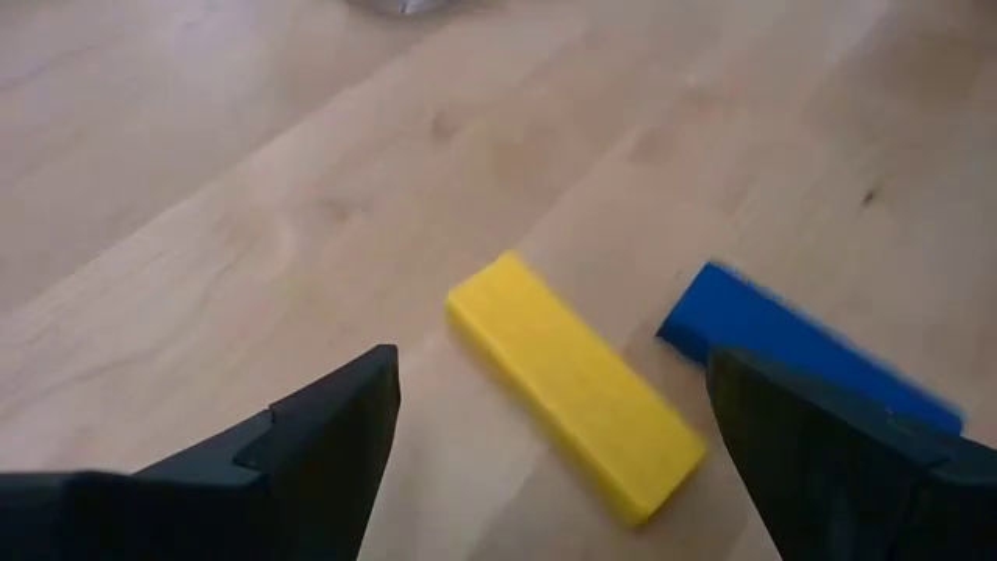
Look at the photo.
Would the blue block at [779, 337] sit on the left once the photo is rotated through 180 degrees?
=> yes
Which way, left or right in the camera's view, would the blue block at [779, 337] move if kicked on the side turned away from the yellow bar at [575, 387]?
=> left
